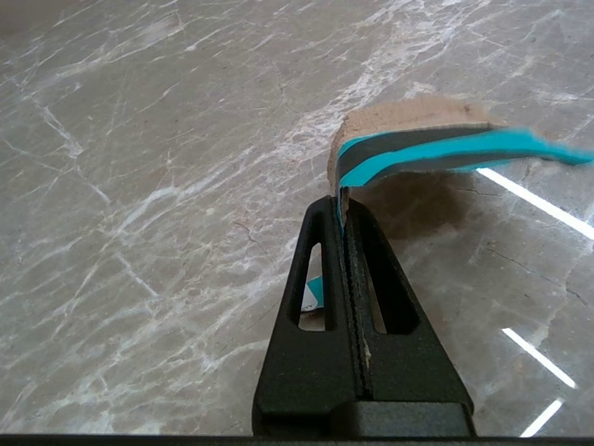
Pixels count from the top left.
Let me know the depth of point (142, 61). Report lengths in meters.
Approximately 0.268 m
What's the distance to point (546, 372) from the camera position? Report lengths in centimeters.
Approximately 10.5 cm
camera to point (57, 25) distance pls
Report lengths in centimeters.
Approximately 35.2 cm
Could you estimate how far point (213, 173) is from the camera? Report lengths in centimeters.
Approximately 18.0 cm
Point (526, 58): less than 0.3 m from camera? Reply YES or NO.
YES
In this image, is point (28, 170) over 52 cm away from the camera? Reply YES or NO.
NO
